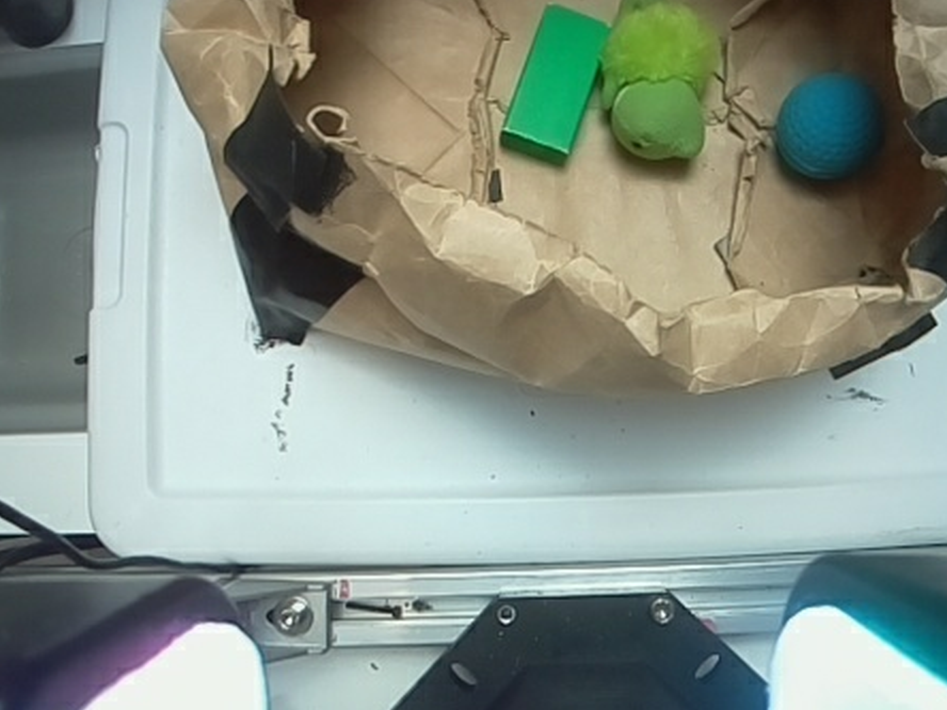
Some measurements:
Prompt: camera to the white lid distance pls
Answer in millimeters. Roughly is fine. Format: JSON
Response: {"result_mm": 290}

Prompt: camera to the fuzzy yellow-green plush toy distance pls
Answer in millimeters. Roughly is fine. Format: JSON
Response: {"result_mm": 273}

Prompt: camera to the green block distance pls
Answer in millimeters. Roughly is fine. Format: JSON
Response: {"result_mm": 291}

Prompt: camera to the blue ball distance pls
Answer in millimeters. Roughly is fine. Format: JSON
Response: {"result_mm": 265}

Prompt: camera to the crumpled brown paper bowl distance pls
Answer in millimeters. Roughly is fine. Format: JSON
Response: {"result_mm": 189}

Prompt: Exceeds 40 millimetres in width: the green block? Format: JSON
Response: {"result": false}

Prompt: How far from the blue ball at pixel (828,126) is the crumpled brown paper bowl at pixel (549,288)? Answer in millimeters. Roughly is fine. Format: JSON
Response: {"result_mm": 155}

